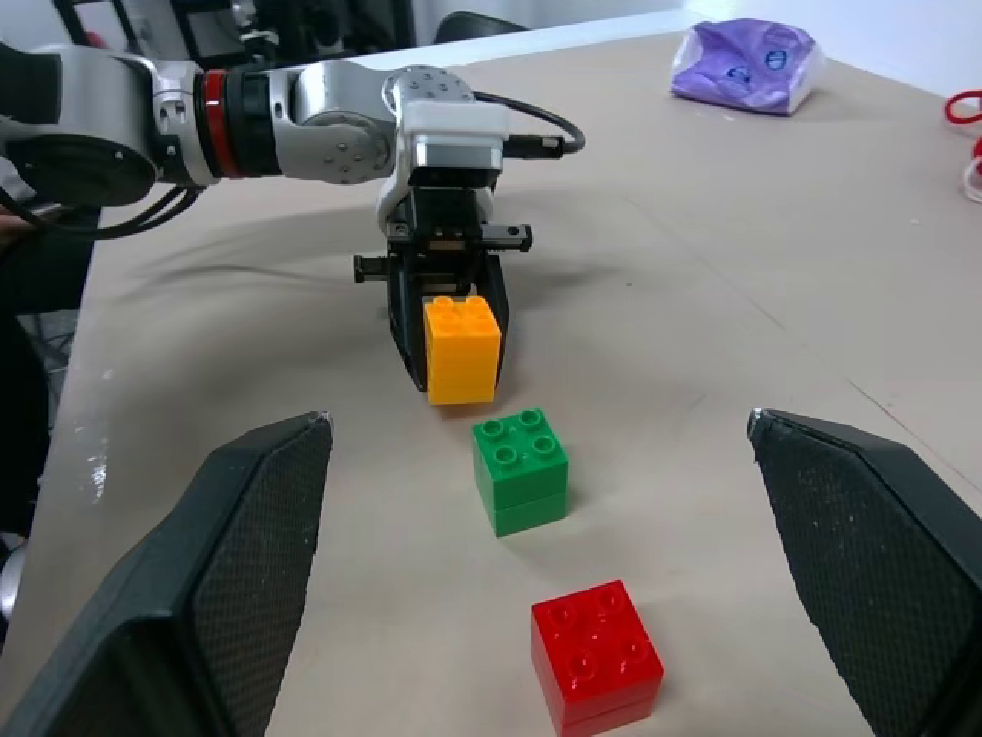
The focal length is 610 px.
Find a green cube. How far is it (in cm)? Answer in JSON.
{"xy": [519, 459], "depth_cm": 22.6}
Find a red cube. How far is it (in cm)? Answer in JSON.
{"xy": [599, 667], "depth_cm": 16.8}
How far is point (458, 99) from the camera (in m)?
0.318
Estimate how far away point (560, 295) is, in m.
0.373
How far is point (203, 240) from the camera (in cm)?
44.7
